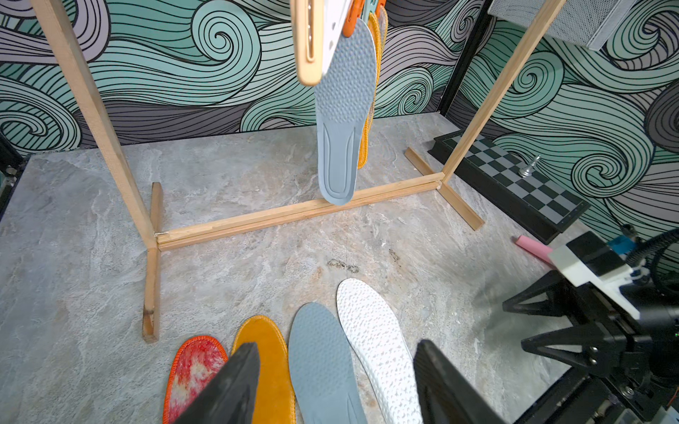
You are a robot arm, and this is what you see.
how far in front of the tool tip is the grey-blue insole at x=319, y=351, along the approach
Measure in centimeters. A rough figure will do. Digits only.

15

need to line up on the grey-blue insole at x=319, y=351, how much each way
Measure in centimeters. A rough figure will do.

left 2, then down 21

